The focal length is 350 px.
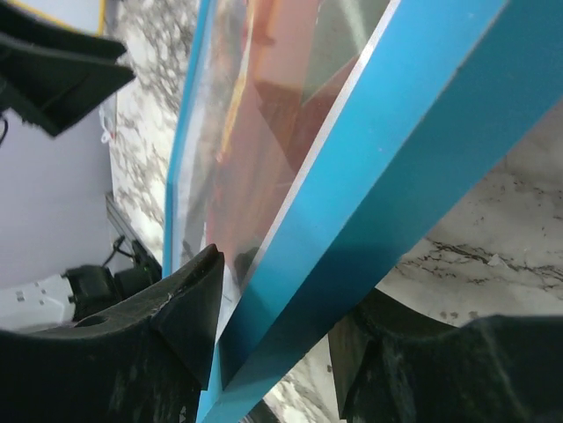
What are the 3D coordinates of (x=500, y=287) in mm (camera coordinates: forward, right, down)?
(187, 119, 40)

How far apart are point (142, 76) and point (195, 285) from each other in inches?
19.63

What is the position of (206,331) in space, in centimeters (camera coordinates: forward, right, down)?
(11.6, -2.6, 4.0)

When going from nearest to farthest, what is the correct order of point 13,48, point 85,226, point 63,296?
point 13,48 → point 63,296 → point 85,226

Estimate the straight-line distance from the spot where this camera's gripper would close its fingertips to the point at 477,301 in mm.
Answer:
132

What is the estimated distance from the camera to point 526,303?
17.9 cm

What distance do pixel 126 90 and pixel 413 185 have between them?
62.5 cm

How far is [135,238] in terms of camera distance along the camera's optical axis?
71.1 centimetres

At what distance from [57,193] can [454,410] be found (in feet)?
2.93

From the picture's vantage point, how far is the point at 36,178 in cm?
71.9

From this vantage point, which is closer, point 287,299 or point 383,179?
point 383,179

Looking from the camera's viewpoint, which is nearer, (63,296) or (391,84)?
(391,84)

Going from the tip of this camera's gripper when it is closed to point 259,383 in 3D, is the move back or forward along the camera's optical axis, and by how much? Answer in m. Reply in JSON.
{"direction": "back", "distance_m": 0.029}

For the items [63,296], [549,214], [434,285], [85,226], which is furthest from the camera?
[85,226]

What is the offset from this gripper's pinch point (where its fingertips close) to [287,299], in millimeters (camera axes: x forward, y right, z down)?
(-60, 7, 2)

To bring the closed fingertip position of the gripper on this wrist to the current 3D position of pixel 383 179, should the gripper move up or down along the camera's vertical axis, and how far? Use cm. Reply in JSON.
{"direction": "up", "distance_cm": 2.6}

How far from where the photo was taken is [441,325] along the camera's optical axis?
0.07 m

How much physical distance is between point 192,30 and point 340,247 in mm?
384

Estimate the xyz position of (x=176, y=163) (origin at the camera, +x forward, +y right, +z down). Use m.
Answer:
(0.431, -0.135, -0.063)

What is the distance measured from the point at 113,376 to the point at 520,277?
196 mm

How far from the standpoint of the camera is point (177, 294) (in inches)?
3.65

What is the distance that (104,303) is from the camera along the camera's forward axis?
569 mm

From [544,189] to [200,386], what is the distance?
0.17 metres

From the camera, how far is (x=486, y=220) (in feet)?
0.61

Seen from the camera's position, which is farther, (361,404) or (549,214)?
(549,214)

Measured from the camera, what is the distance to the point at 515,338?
3.2 centimetres

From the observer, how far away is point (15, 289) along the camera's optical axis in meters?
0.50
